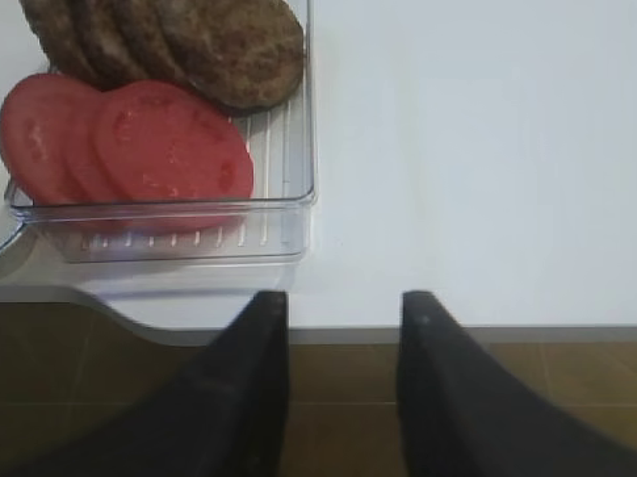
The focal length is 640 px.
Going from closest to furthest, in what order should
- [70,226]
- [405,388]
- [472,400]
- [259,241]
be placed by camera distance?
[472,400] → [405,388] → [70,226] → [259,241]

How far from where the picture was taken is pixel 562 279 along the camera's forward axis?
308mm

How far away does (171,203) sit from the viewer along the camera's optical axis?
0.917 feet

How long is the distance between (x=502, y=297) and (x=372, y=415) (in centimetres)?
87.4

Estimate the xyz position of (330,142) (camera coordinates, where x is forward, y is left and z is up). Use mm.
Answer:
(360, -7, 54)

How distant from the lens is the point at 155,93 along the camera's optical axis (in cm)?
32.8

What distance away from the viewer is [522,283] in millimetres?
307

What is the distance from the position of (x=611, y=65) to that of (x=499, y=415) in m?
0.379

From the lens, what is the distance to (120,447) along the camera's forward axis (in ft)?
0.222

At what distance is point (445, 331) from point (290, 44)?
30.5 cm

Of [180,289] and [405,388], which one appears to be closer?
[405,388]

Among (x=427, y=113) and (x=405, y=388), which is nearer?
(x=405, y=388)

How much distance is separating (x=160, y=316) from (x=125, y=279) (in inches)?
1.10

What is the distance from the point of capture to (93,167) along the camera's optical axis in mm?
292

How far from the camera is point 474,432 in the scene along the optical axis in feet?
0.231

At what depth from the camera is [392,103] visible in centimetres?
37.7

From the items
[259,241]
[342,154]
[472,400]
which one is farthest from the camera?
[342,154]

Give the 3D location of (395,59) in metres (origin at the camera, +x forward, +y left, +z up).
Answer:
(0.398, -0.049, 0.113)

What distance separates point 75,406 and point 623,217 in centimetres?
102.0

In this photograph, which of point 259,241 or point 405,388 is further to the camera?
point 259,241

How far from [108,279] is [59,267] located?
0.024m

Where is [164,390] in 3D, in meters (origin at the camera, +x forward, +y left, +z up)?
(0.083, 0.019, -0.019)

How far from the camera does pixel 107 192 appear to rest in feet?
0.950
